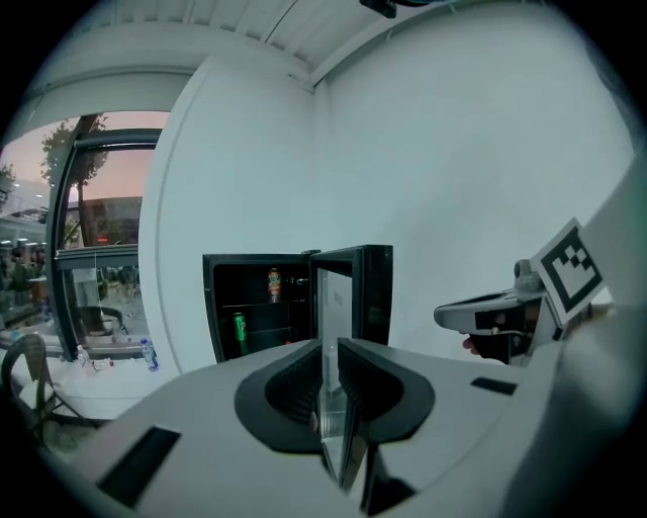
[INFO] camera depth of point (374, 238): 0.764 metres
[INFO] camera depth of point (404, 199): 0.631 metres
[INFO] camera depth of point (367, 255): 0.154 metres
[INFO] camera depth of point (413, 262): 0.620 metres
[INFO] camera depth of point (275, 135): 0.816 metres
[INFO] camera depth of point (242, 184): 0.732 metres
